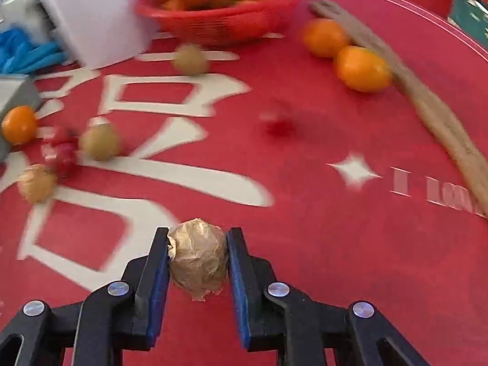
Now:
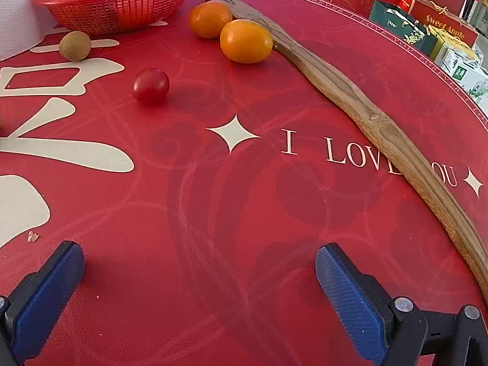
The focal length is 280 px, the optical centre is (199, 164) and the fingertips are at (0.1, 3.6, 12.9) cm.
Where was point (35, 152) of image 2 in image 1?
[164, 177]
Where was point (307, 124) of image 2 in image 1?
[417, 163]
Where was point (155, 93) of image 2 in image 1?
[284, 126]
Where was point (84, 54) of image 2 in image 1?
[199, 69]
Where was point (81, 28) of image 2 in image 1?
[191, 38]
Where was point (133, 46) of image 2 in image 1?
[246, 61]
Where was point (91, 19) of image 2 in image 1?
[202, 31]
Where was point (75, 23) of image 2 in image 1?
[185, 34]
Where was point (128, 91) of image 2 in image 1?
[252, 118]
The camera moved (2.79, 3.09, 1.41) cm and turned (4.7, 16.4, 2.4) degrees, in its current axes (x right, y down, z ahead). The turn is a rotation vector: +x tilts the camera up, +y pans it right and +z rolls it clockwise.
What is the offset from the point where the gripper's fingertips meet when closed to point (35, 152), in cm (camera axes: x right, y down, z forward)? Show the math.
Match in image 1: (164, 177)
Lens distortion: significant, but it mostly cancels in the depth
Without the rotation = (164, 177) rotated by (-4.7, -16.4, -2.4) degrees = (78, 206)
Parallax in y = 206 - 152 = 54 px
Pixels from centre = 206 - 164 = 42 px
Depth = (focal length * move down - pixels from centre * move ahead) / parallax = (280 * 3.09 - 42 * 1.41) / 54 = (865.2 - 59.22) / 54 = 805.98 / 54 = 14.9 cm
Right of the camera: about -10.0 cm
Down from the camera: about -0.7 cm
Offset = (right, down, depth) - fingertips = (-10.0, -0.7, 14.9) - (0.1, 3.6, 12.9) = (-10.1, -4.3, 2.0) cm
Is that point where the fingertips would close? no
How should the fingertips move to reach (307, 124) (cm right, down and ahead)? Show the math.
Match in image 1: (417, 163)
Lens distortion: significant, but it mostly cancels in the depth
Without the rotation = (417, 163) rotated by (-4.7, -16.4, -2.4) degrees = (310, 178)
Parallax in y = 178 - 124 = 54 px
Pixels from centre = 178 - 164 = 14 px
Depth = (focal length * move down - pixels from centre * move ahead) / parallax = (280 * 3.09 - 14 * 1.41) / 54 = (865.2 - 19.74) / 54 = 845.46 / 54 = 15.7 cm
Right of the camera: about 6.4 cm
Down from the camera: about -2.3 cm
Offset = (right, down, depth) - fingertips = (6.4, -2.3, 15.7) - (0.1, 3.6, 12.9) = (6.3, -5.9, 2.8) cm
Is that point where the fingertips would close? no
